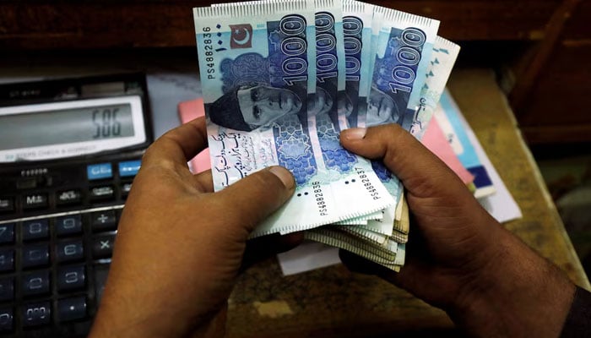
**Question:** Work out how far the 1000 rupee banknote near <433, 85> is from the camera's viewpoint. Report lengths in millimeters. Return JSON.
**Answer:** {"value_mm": 510}

